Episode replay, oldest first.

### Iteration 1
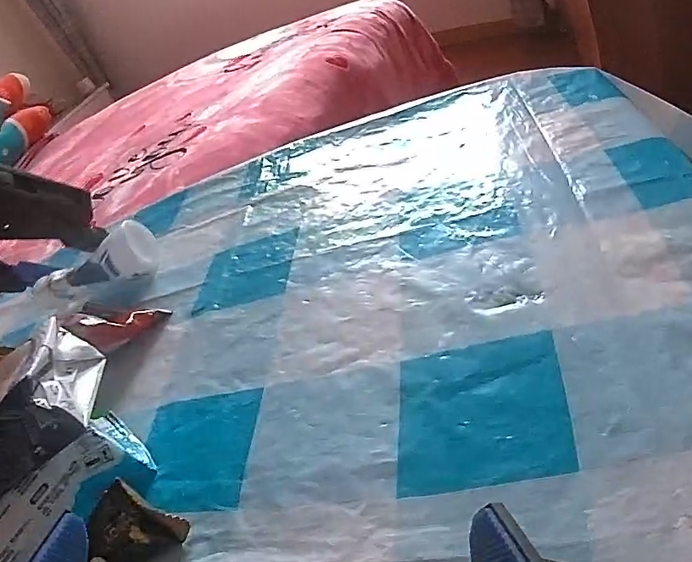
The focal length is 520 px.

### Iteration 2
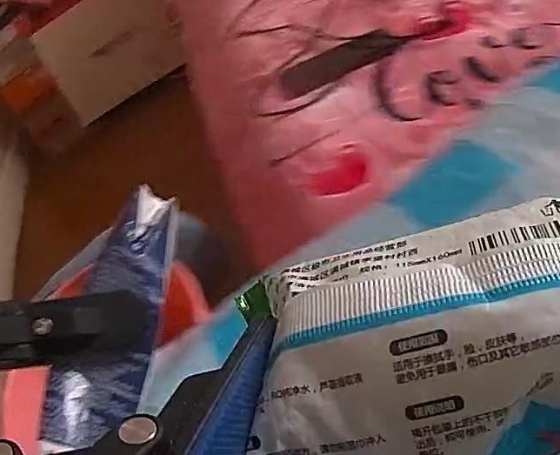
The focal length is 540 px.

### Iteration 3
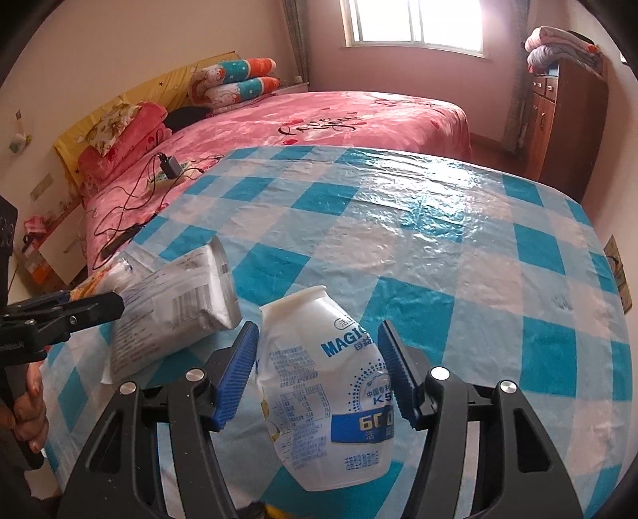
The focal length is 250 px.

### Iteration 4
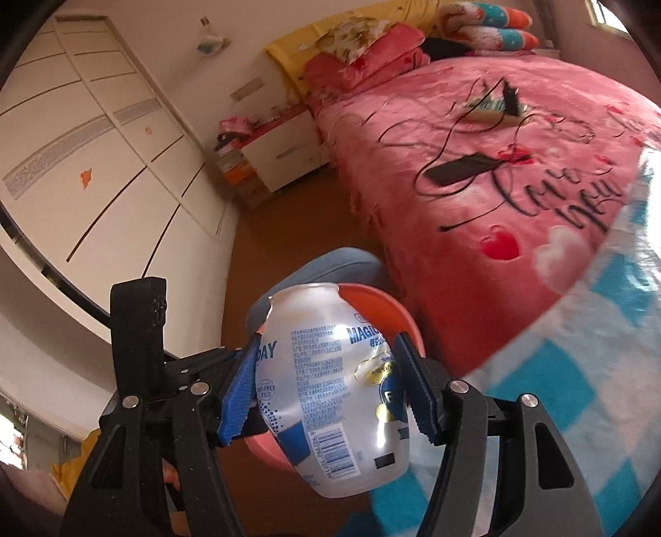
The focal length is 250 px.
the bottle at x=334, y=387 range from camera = 3.3 inches
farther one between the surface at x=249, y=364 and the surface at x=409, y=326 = the surface at x=409, y=326
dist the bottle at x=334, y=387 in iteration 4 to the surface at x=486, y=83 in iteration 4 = 31.3 inches
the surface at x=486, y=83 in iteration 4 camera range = 18.0 inches
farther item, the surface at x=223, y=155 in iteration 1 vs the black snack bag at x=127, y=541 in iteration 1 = the surface at x=223, y=155 in iteration 1
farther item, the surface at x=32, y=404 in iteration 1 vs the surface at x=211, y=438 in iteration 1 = the surface at x=211, y=438 in iteration 1
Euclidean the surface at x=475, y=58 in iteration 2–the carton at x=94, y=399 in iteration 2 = 17.7 inches
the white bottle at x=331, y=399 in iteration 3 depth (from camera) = 3.2 inches
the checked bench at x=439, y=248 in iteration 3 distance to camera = 7.2 inches
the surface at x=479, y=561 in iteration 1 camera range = 4.0 inches
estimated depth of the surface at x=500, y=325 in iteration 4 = 8.3 inches
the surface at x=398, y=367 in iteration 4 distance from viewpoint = 3.8 inches
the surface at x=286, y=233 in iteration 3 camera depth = 8.7 inches
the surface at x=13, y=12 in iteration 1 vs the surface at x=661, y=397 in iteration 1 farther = the surface at x=13, y=12 in iteration 1
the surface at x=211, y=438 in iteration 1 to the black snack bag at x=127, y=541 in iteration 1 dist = 2.2 inches
